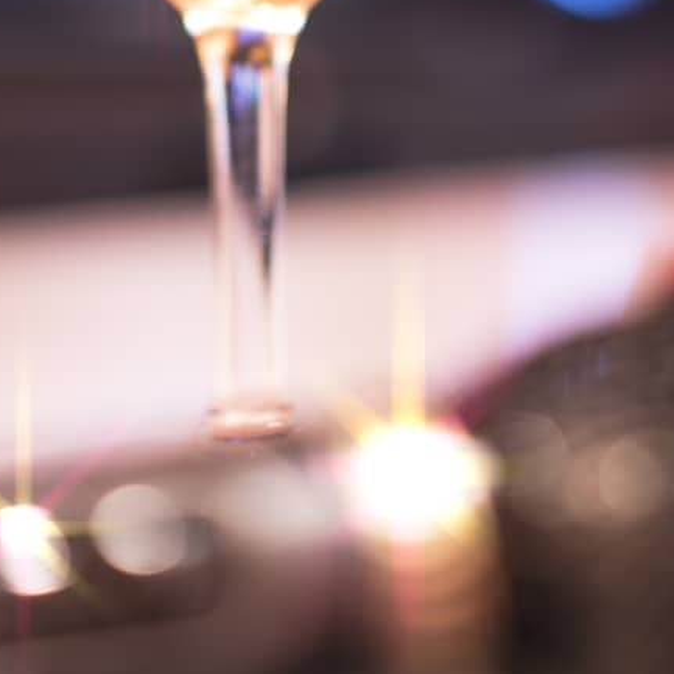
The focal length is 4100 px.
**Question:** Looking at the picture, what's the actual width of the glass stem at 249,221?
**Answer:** about 8mm

